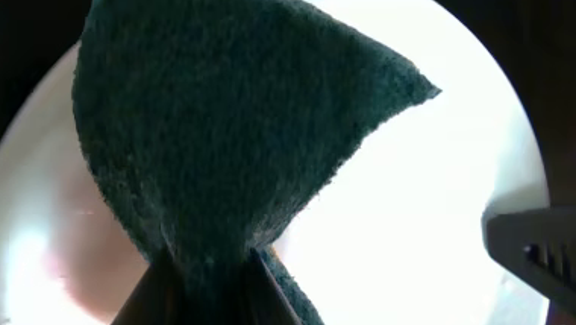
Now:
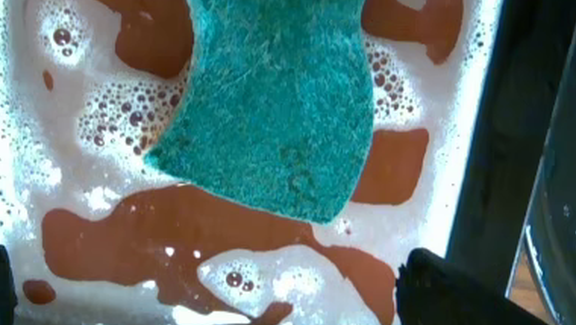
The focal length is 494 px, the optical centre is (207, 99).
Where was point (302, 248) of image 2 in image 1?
out of view
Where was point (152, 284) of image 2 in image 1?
out of view
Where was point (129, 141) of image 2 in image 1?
out of view
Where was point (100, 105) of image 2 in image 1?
out of view
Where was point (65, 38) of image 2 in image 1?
out of view
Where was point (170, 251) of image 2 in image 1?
out of view
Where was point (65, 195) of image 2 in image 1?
out of view
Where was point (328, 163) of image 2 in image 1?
out of view
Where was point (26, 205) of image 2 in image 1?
out of view
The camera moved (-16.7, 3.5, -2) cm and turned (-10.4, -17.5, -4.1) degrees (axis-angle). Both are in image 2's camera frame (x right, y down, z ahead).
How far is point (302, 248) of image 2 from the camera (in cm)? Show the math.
Match in image 1: out of view, so can't triangulate
Depth by eye ~ 18.6 cm
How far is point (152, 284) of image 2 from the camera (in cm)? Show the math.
Match in image 1: out of view, so can't triangulate
Depth by eye ~ 19.0 cm
